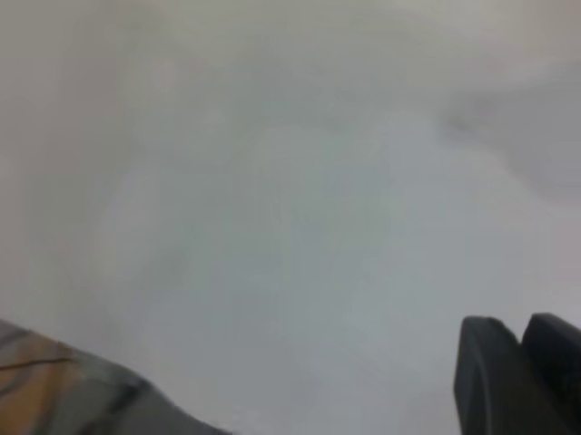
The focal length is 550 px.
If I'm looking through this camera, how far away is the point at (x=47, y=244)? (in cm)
35 cm
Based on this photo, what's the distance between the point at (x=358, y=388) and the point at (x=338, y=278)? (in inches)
3 in
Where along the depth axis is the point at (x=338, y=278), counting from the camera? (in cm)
29 cm
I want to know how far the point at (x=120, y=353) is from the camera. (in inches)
15 in
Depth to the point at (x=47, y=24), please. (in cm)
28 cm
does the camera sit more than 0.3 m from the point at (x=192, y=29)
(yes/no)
No
